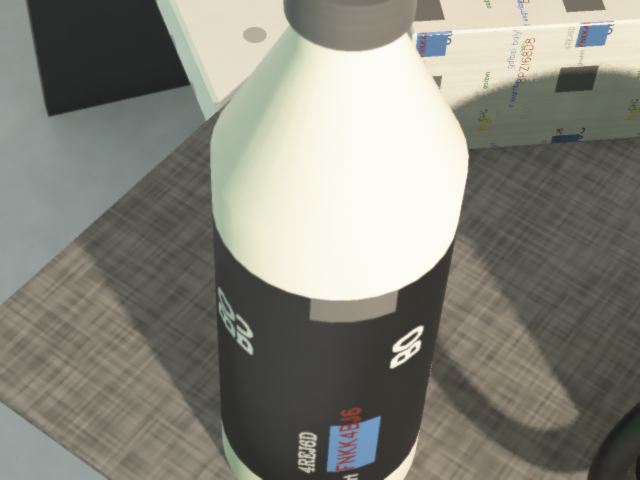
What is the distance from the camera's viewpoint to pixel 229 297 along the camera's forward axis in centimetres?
35.5

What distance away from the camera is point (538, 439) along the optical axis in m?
0.444

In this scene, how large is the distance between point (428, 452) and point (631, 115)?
170 mm

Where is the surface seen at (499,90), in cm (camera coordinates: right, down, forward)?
(6.8, -5.7, 50.1)

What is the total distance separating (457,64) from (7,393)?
0.656ft

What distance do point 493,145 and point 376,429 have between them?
176mm

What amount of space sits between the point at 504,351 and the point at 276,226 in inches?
6.86

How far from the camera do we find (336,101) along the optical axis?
0.978ft

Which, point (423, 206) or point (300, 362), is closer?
point (423, 206)

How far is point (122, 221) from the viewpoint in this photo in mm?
496

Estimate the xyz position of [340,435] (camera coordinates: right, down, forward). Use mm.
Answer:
(6, 57, 382)

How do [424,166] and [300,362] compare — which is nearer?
[424,166]

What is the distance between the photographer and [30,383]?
45.0cm

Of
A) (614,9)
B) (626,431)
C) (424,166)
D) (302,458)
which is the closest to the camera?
(424,166)

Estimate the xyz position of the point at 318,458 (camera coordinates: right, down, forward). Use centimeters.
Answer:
(0.0, 6.5, 39.2)

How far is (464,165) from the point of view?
33.0cm

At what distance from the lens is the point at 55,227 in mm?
1270

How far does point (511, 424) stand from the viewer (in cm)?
44.7

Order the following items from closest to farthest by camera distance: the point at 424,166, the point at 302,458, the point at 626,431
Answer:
the point at 424,166 < the point at 626,431 < the point at 302,458

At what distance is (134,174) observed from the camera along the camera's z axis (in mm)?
1316

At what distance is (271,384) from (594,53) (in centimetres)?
20.2

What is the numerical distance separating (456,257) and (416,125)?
188 mm
